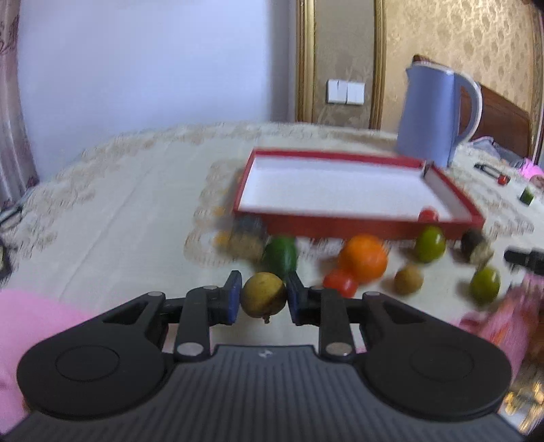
Checking the surface at [459, 284] against the surface at [142, 173], the one with less depth is the surface at [459, 284].
From where the picture was taken, the surface at [141, 111] is about 840 millimetres away.
The camera depth at the surface at [298, 166] is 393 millimetres.
Looking through the camera, the surface at [186, 264] is about 221 millimetres away.
The estimated depth of the surface at [418, 254] from the camera is 218 millimetres.
From the lens, the surface at [322, 22] is about 737 millimetres away.
